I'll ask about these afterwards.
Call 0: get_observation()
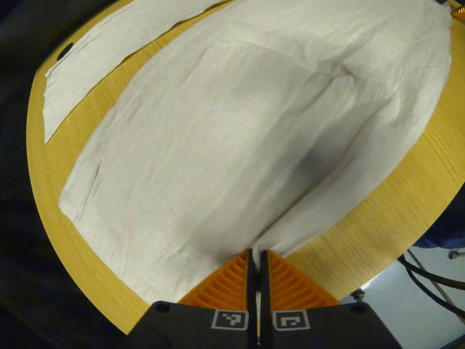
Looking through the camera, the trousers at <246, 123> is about 150 mm away.
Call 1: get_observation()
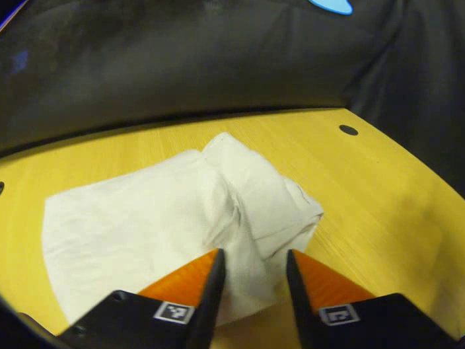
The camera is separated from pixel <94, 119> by 302 mm.
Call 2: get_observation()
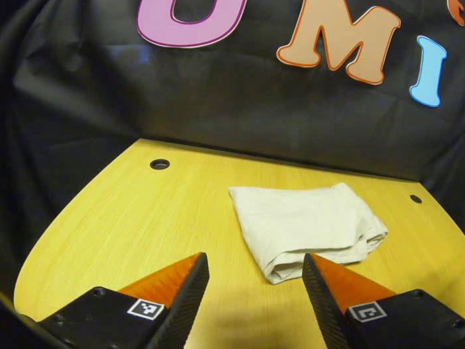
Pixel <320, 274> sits 115 mm from the camera.
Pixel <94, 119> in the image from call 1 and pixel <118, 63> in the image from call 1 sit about 121 mm from each other.
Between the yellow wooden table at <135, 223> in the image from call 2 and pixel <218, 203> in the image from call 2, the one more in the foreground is the yellow wooden table at <135, 223> in the image from call 2.
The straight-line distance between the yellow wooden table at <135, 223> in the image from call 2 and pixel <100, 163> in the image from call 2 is 356 mm.
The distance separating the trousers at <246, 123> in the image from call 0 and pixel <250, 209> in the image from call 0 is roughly 70 mm.
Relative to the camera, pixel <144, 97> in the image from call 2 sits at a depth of 446 mm.
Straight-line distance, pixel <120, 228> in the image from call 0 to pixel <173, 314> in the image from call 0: 128 mm.
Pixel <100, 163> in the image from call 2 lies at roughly 572 mm from the camera.
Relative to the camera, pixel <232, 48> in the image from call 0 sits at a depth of 165 mm.
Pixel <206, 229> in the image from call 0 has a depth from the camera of 150 mm.
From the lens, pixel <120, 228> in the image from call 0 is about 169 mm away.
